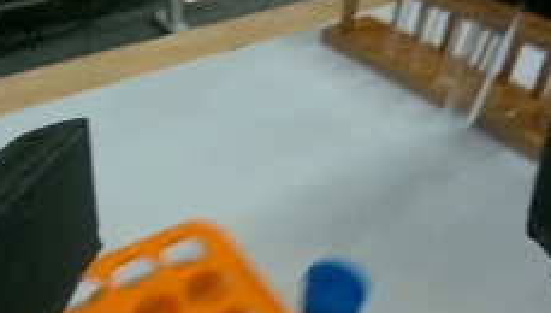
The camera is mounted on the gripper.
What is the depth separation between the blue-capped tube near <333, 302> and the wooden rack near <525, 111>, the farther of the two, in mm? Around 274mm
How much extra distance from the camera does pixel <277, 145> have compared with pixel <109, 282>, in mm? Around 160mm
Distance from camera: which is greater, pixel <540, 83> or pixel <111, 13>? Pixel <111, 13>
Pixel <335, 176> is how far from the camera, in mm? Around 353mm
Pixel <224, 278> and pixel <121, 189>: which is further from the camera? Pixel <121, 189>
